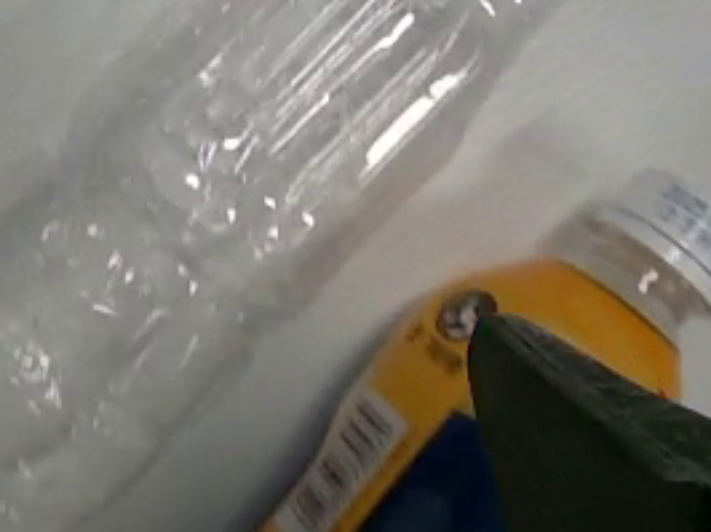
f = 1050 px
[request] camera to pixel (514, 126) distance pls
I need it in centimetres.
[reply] roughly 25.8 centimetres
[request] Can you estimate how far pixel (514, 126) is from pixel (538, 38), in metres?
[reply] roughly 0.022 metres
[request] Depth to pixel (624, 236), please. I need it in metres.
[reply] roughly 0.228 metres
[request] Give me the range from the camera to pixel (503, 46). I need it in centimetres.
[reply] roughly 25.4 centimetres
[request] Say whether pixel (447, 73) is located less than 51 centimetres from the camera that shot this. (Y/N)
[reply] Y
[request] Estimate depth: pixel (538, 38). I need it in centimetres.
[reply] roughly 25.6 centimetres
